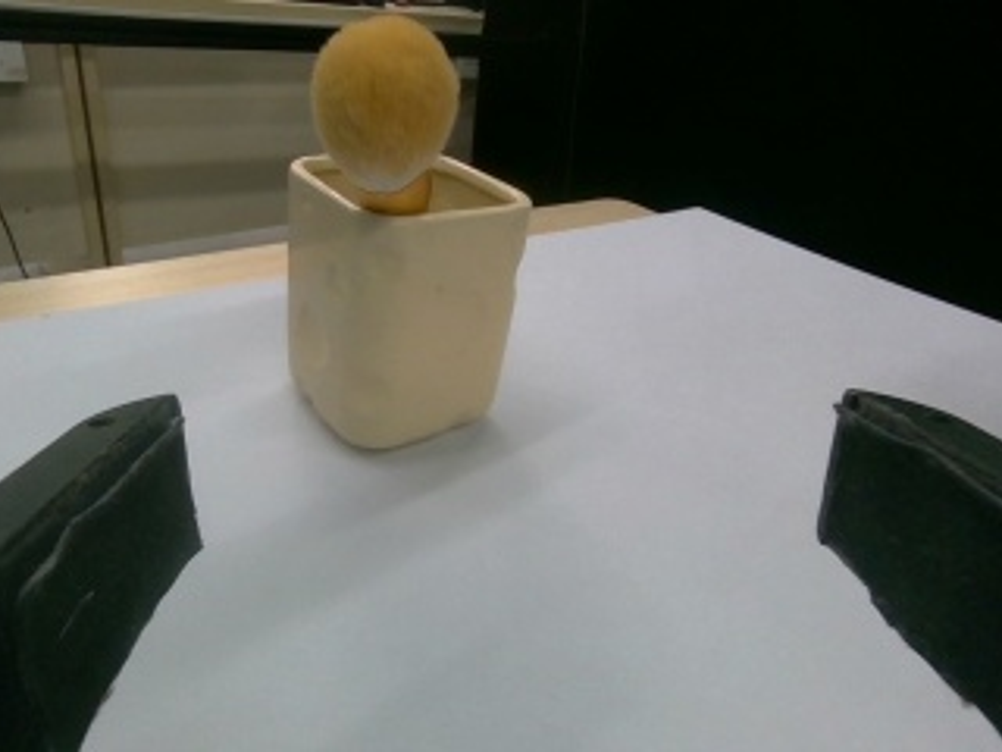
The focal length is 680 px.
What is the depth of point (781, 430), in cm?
35.3
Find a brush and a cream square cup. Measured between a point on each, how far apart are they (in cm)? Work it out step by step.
Brush: pixel (386, 86), depth ≈ 18.7 cm
Cream square cup: pixel (399, 280), depth ≈ 24.8 cm
Gap across the image ≈ 4.5 cm
Depth gap = 24.8 − 18.7 = 6.1 cm
Straight-line distance = √(gap across the image² + depth gap²) = √(4.5² + 6.1²) = 7.6 cm
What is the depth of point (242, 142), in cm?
148.3
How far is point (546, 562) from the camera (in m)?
0.255
